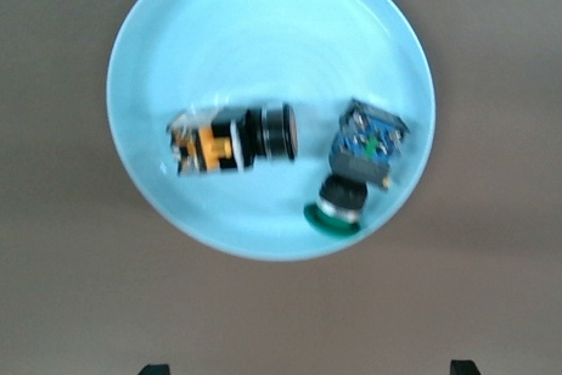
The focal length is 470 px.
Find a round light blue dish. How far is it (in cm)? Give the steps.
Location: (254, 23)
Edges: (107, 101), (433, 101)
Apparent size = 433 - 107 = 326 px
Actual size ≈ 18.4 cm
Distance = focal length · actual size / apparent size = 470 · 18.4 / 326 = 26.5 cm
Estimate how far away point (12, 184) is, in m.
0.302
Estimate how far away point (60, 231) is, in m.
0.318
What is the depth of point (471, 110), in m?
0.290
